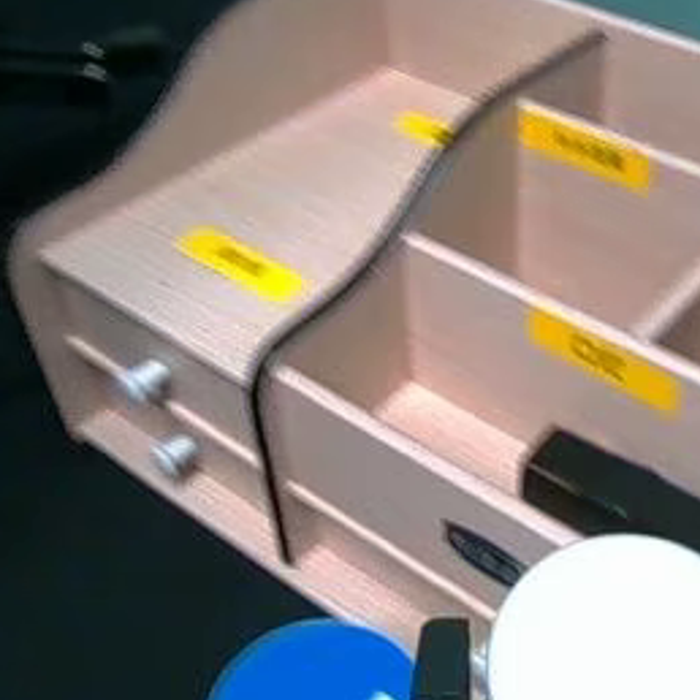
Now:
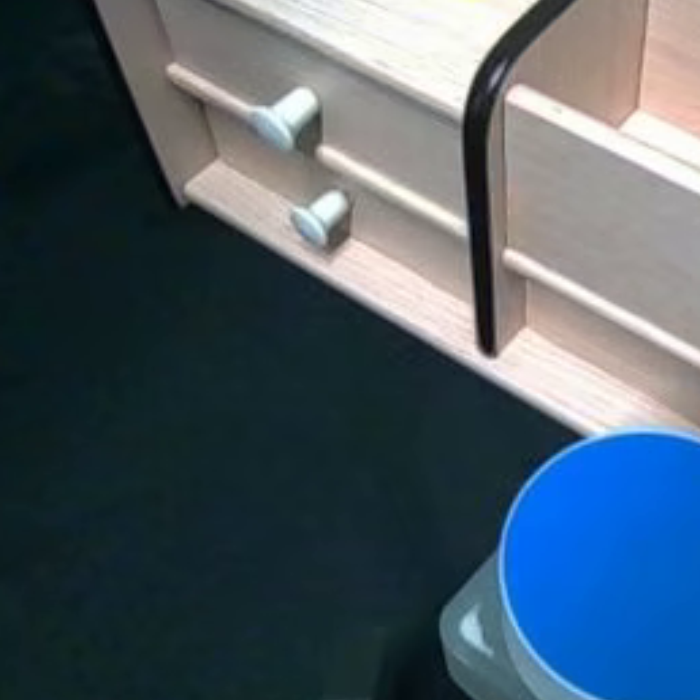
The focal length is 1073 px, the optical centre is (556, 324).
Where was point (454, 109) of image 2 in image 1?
[244, 382]
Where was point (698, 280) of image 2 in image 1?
[404, 508]
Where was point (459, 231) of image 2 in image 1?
[259, 469]
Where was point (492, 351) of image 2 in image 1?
[290, 561]
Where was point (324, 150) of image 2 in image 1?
[172, 405]
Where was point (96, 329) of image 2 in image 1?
out of view
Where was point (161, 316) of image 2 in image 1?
[43, 528]
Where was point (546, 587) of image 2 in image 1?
out of view
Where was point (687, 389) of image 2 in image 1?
[424, 593]
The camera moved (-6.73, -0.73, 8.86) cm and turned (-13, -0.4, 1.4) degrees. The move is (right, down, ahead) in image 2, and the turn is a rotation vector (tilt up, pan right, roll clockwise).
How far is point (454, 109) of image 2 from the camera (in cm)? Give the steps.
In image 1: (244, 382)
Lens distortion: small
Corrected for the turn = (244, 382) rotated by (13, 0.4, -1.4) degrees = (247, 144)
Shift in x = 247 - 454 = -207 px
Pixels from centre = 247 - 556 = -309 px
Depth = (focal length * move right - pixels from centre * move ahead) / shift = (1073 * (-6.73) - (-309) * 8.86) / (-207) = (-7221.29 - (-2737.74)) / (-207) = -4483.55 / (-207) = 21.7 cm
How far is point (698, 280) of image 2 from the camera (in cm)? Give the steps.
In image 1: (404, 508)
Lens distortion: small
Corrected for the turn = (404, 508) rotated by (13, 0.4, -1.4) degrees = (415, 266)
Shift in x = 415 - 698 = -283 px
Pixels from centre = 415 - 556 = -141 px
Depth = (focal length * move right - pixels from centre * move ahead) / shift = (1073 * (-6.73) - (-141) * 8.86) / (-283) = (-7221.29 - (-1249.26)) / (-283) = -5972.03 / (-283) = 21.1 cm
